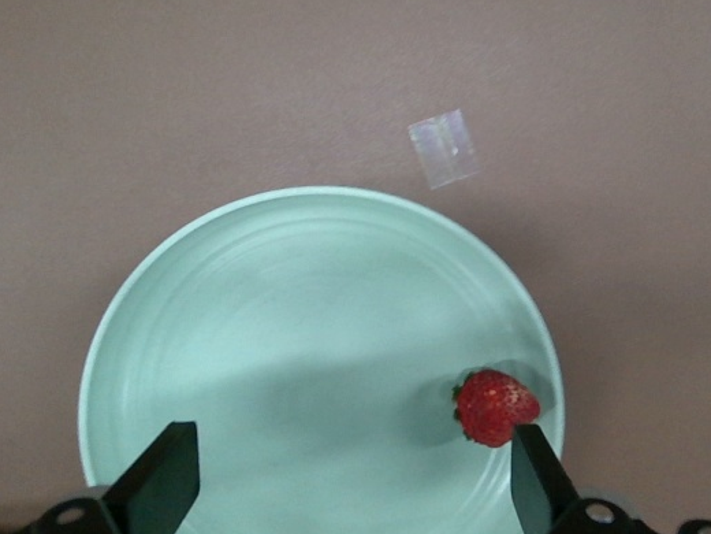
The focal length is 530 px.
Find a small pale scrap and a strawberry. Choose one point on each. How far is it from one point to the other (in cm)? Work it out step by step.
Small pale scrap: at (442, 140), depth ~ 23.5 cm
Strawberry: at (492, 403), depth ~ 21.4 cm
Gap across the image ~ 11.1 cm
Depth gap = 23.5 - 21.4 = 2.1 cm
Distance = sqrt(gap across the image**2 + depth gap**2) = sqrt(11.1**2 + 2.1**2) = 11.3 cm
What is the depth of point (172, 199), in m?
0.233
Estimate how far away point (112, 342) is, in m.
0.215
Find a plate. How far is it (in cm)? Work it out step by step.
Pixel: (308, 323)
Edges: (84, 372), (558, 372)
Span in the image = 558 - 84 = 474 px
Real span ~ 19.1 cm
Distance = focal length * real span / span in the image = 530 * 19.1 / 474 = 21.4 cm
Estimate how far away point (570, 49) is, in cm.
23.3
